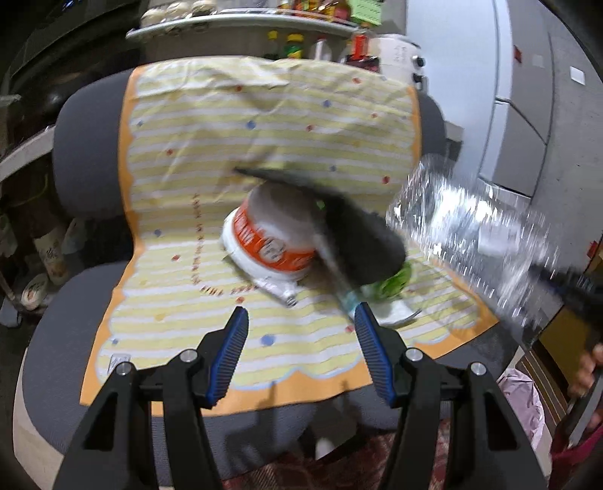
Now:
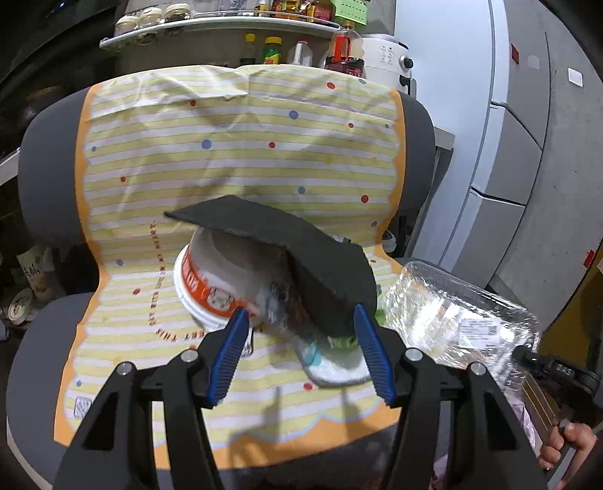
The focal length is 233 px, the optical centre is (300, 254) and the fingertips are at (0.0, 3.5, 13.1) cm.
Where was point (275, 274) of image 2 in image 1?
[319, 234]
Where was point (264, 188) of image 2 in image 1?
[302, 164]
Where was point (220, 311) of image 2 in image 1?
[271, 262]
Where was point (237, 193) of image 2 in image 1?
[279, 167]
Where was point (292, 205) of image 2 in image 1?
[325, 181]
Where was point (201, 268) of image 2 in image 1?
[259, 220]
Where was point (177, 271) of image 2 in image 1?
[227, 230]
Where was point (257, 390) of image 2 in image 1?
[303, 334]
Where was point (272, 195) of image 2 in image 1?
[309, 170]
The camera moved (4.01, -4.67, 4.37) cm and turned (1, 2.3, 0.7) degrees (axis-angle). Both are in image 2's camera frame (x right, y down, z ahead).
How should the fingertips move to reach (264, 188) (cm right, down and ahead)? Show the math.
Same point in image 1: (302, 164)
Lens distortion: small
Corrected for the turn = (302, 164) rotated by (-1, -2.3, -0.7) degrees = (292, 169)
Disparity in x = 292 - 264 = 28 px
Pixels from centre = 292 - 300 = -8 px
Depth = (focal length · move right - pixels from centre · move ahead) / disparity = (233 · 4.01 - (-8) · 4.37) / 28 = (934.33 - (-34.96)) / 28 = 969.29 / 28 = 34.6 cm
Right of the camera ≈ -5.6 cm
Down from the camera ≈ -10.2 cm
Offset = (right, down, depth) - fingertips = (-5.6, -10.2, 34.6) - (0.0, 3.5, 13.1) = (-5.6, -13.7, 21.5) cm
Between the fingers? no
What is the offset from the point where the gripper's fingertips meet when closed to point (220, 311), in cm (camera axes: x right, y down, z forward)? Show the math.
Same point in image 1: (271, 262)
Lens distortion: too large to triangulate
Depth by eye ≈ 24.0 cm
Right of the camera ≈ -8.8 cm
Down from the camera ≈ 6.3 cm
Offset = (right, down, depth) - fingertips = (-8.8, 6.3, 24.0) - (0.0, 3.5, 13.1) = (-8.8, 2.8, 10.9) cm
Between the fingers? no
